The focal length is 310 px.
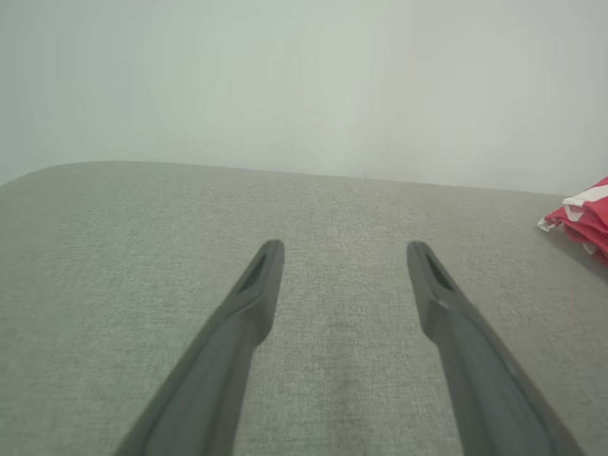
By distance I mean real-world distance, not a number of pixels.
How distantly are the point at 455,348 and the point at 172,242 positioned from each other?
0.758 ft

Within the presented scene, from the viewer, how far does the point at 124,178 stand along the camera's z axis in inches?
14.22

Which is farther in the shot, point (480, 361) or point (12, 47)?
point (12, 47)

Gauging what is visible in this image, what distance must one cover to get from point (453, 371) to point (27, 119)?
0.72m

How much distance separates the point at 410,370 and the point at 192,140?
520mm

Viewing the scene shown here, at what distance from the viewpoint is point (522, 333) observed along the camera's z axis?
0.19m

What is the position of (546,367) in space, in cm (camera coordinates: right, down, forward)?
(14.8, 8.5, 16.7)

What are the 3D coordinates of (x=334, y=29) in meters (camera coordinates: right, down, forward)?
(0.046, -0.300, 0.466)

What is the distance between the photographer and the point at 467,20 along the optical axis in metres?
0.45

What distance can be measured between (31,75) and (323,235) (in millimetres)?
564

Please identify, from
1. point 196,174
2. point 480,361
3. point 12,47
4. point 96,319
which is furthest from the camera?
point 12,47

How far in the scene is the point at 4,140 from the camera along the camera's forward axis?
56.4 centimetres

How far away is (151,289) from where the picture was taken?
8.36 inches

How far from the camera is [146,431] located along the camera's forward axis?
0.05 m

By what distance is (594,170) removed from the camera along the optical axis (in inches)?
22.42

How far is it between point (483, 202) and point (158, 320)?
357mm

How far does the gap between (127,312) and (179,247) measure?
6.4 centimetres

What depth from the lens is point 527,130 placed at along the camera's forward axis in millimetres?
533

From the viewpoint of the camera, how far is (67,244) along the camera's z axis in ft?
0.83

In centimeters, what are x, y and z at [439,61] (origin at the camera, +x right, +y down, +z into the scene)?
(21.9, -27.0, 48.2)

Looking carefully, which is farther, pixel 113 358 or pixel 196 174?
pixel 196 174

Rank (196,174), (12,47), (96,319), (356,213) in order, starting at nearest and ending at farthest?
(96,319) → (356,213) → (196,174) → (12,47)

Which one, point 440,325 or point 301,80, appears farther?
point 301,80
